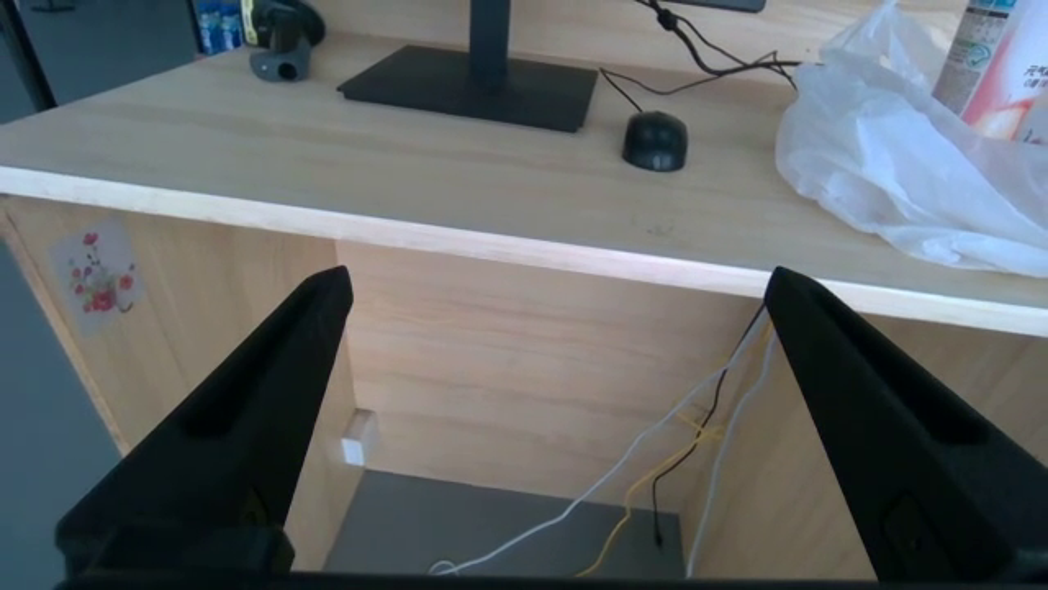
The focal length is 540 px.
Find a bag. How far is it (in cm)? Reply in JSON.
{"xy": [901, 148], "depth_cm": 33.2}
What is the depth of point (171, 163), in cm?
34.3
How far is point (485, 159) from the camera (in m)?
0.395
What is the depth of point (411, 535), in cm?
109.7
